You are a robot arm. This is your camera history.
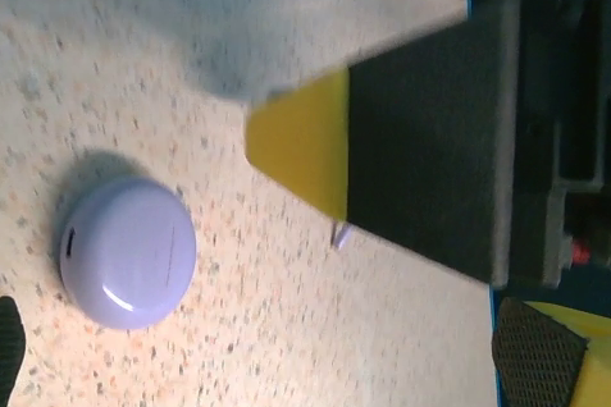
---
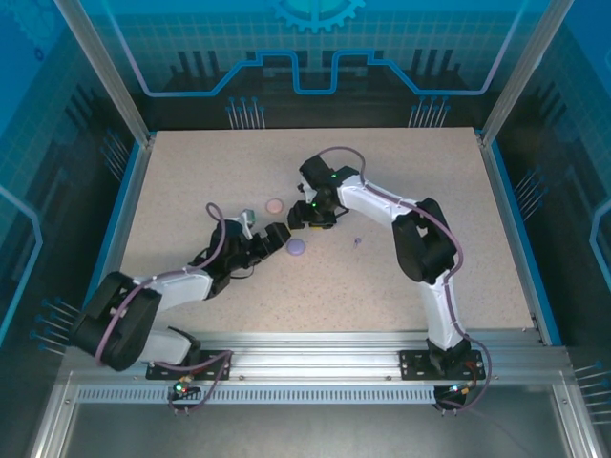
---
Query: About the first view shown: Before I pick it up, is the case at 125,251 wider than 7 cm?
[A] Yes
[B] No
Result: B
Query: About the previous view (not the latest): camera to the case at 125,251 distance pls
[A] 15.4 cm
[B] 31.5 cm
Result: A
